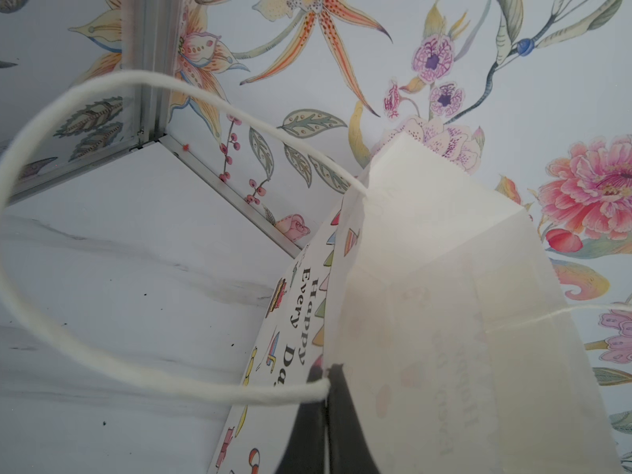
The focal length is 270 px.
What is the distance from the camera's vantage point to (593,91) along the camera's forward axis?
22.2cm

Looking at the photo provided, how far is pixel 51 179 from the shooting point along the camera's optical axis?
0.367 meters

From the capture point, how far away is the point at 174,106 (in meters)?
0.421

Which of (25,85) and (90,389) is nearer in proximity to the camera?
(90,389)

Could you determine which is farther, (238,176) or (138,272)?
(238,176)

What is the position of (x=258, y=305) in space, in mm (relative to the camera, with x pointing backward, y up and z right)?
(-372, -88, -78)

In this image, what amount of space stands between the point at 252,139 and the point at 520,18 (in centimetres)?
32.8

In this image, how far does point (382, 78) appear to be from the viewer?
285 mm

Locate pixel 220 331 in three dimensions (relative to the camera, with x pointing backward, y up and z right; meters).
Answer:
(-0.332, -0.107, -0.116)

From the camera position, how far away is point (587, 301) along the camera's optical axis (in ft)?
1.085

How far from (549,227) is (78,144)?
62.2 centimetres

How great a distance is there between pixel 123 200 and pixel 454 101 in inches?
16.15

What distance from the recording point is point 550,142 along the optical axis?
255 mm

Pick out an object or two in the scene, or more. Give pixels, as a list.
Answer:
- tall white paper bag (422, 266)

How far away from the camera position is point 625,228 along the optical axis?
26.9cm

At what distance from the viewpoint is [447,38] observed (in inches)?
9.56

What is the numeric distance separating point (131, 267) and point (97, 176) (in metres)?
0.126

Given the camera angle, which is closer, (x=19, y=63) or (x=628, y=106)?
(x=628, y=106)
